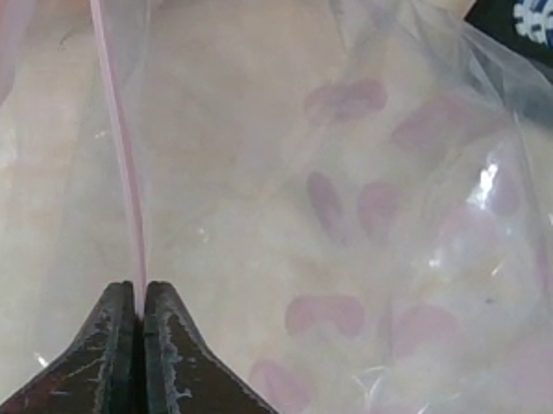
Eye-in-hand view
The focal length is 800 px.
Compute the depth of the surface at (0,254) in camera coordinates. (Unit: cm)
41.1 cm
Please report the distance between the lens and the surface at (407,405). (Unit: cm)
37.7 cm
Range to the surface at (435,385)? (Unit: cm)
37.8 cm
